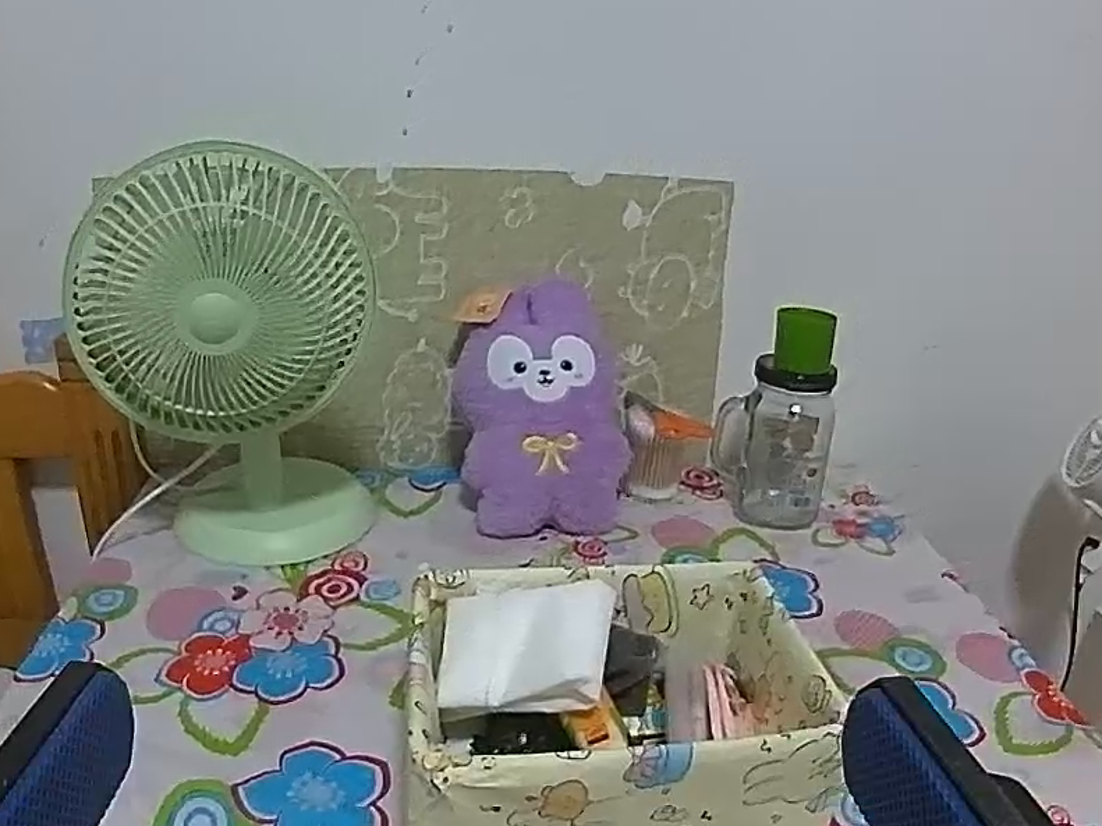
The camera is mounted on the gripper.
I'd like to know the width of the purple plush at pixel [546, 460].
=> Roughly 13.0 cm.
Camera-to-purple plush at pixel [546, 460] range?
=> Roughly 68.9 cm.
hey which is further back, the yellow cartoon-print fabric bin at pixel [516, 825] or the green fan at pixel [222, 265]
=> The green fan.
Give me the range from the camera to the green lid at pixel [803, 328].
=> Roughly 66.3 cm.
